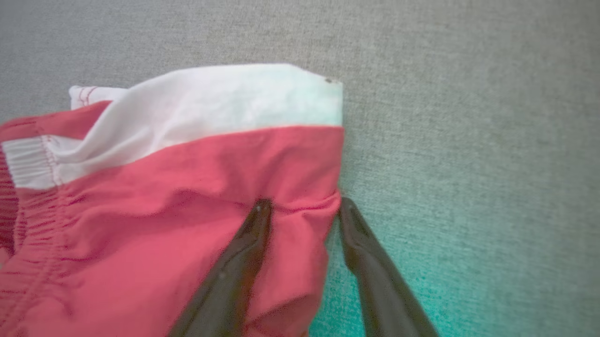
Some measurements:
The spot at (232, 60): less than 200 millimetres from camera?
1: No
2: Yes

2

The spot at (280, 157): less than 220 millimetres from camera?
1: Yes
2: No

1

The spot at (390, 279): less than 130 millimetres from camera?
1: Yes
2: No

1

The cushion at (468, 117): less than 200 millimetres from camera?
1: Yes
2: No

1

